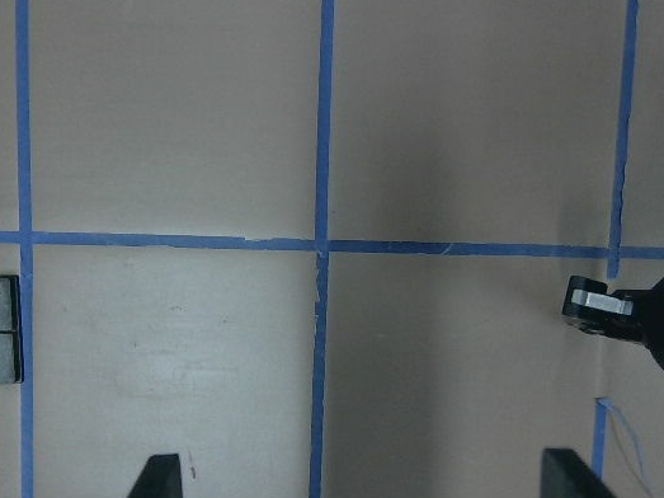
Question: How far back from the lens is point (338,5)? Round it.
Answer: 18 inches

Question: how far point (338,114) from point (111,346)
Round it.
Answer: 10 inches

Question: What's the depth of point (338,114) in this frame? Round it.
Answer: 19 inches

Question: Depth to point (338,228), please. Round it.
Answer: 19 inches

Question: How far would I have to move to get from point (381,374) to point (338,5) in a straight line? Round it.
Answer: 12 inches

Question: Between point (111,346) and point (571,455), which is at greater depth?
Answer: point (111,346)

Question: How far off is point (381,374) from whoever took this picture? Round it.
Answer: 19 inches

